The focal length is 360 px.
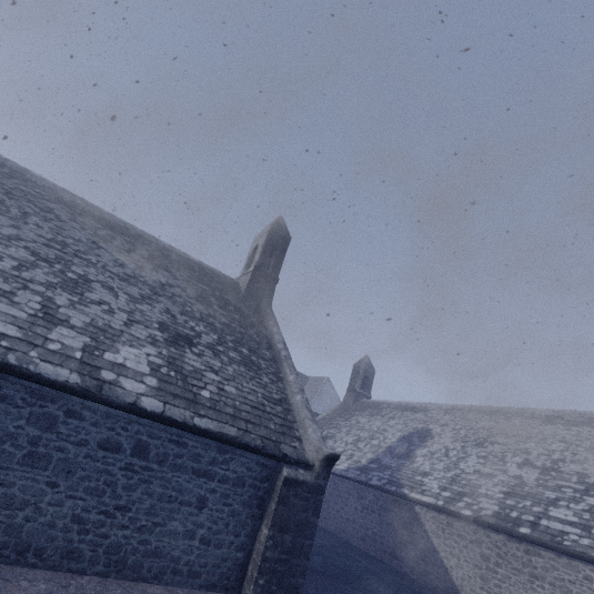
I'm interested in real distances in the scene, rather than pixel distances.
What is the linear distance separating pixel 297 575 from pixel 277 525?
120cm

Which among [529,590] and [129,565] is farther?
[529,590]

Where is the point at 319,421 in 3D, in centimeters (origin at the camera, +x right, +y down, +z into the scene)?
(173, 1024, 2850)

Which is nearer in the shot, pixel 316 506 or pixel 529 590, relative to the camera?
pixel 316 506

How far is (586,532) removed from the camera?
11.1 meters

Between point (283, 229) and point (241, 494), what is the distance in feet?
39.5

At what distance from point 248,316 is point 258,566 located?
7.87 meters

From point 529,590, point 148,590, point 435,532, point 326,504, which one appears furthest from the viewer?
point 326,504

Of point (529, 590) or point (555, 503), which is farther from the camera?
point (555, 503)

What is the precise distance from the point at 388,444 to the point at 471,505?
23.7 feet

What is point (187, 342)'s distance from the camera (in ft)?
30.6

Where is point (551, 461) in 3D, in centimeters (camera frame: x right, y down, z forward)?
(1051, 690, 1498)

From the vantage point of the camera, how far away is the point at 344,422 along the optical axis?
86.7 feet

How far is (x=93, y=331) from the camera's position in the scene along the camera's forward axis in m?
7.50

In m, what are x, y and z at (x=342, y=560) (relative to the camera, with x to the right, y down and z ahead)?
(1.68, 9.94, 12.87)

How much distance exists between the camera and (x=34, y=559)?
5.34m

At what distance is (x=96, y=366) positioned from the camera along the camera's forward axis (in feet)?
22.0

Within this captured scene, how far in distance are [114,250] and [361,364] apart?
80.1 ft

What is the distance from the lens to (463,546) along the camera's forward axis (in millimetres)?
13001

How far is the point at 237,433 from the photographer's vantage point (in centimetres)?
758

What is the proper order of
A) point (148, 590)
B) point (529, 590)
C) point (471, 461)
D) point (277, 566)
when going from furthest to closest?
point (471, 461)
point (529, 590)
point (277, 566)
point (148, 590)

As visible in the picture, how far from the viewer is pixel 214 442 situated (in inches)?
291

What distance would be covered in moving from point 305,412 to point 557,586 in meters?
9.40
